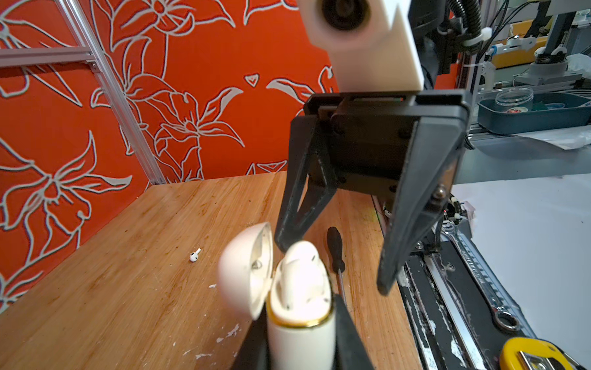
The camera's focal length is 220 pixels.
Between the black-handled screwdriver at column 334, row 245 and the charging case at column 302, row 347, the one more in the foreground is the charging case.
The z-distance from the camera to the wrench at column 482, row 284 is 0.300 m.
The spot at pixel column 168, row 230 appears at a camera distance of 0.545 m.
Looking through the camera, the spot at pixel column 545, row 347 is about 0.221 m away.
